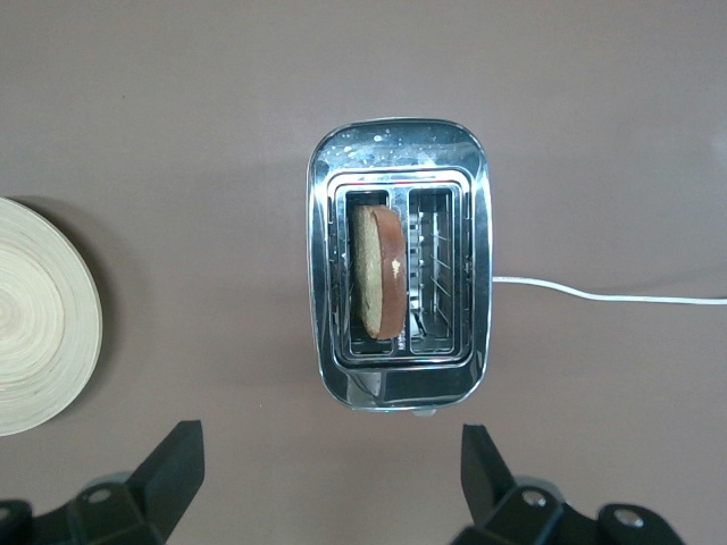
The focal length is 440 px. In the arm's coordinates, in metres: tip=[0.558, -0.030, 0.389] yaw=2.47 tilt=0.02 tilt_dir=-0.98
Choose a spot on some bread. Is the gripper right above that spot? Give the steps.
Bread: at (379, 249)
Where the gripper would land: (356, 313)
Offset right in the image ≈ 0.020 m
Offset up in the image ≈ 0.061 m
Image right, in the arm's axes = (cos(yaw), sin(yaw)) = (cos(2.47), sin(2.47)) = (-0.783, 0.622)
Image up, in the arm's axes = (-sin(yaw), cos(yaw)) = (-0.622, -0.783)
Move = offset right · image right + offset up · image up = 0.020 · (-0.783, 0.622) + 0.061 · (-0.622, -0.783) = (-0.054, -0.035) m
Goal = tip + move = (0.558, -0.030) + (-0.054, -0.035) = (0.504, -0.065) m
Distance to move = √((-0.054)² + (-0.035)²) = 0.064 m
Lined up (within 0.02 m)? 0.064 ≥ 0.02, so no
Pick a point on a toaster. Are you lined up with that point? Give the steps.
Toaster: at (417, 167)
Where the gripper would land: (356, 313)
Offset right in the image ≈ 0.053 m
Offset up in the image ≈ 0.124 m
Image right, in the arm's axes = (cos(yaw), sin(yaw)) = (cos(2.47), sin(2.47)) = (-0.783, 0.622)
Image up, in the arm's axes = (-sin(yaw), cos(yaw)) = (-0.622, -0.783)
Move = offset right · image right + offset up · image up = 0.053 · (-0.783, 0.622) + 0.124 · (-0.622, -0.783) = (-0.119, -0.064) m
Goal = tip + move = (0.558, -0.030) + (-0.119, -0.064) = (0.439, -0.094) m
Distance to move = √((-0.119)² + (-0.064)²) = 0.135 m
Lined up (within 0.02 m)? 0.135 ≥ 0.02, so no
